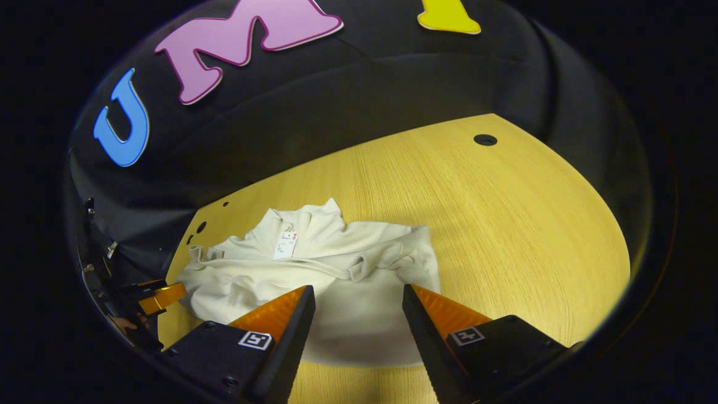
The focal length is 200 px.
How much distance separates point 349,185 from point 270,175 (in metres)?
0.268

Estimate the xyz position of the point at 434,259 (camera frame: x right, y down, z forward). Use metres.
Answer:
(0.086, 0.074, 0.204)

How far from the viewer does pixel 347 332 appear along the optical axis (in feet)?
0.550

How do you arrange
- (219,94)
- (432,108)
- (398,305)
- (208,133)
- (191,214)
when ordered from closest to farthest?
(398,305) → (219,94) → (208,133) → (432,108) → (191,214)

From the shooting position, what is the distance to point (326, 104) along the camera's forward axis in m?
0.365

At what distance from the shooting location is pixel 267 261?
26.4 cm

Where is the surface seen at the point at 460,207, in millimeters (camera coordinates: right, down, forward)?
(149, 8, 261)

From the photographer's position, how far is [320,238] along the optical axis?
28.8 centimetres

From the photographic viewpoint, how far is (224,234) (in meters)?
0.416

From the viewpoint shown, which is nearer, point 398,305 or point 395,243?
point 398,305

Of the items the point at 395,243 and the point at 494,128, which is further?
the point at 494,128

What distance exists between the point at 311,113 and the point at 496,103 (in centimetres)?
52.5

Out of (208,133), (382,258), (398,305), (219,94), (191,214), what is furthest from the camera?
(191,214)

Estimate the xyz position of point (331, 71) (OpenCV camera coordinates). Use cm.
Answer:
(-5.0, -28.7, 30.2)

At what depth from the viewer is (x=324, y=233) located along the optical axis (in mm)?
291

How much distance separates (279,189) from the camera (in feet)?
1.474

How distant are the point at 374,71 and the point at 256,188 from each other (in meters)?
0.452

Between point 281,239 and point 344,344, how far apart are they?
0.224m

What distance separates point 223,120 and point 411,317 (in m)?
0.489

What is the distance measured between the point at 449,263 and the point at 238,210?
1.668 ft

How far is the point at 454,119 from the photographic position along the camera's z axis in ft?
1.474

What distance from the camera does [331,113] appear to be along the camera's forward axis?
1.277 feet

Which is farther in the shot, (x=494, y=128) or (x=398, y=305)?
(x=494, y=128)
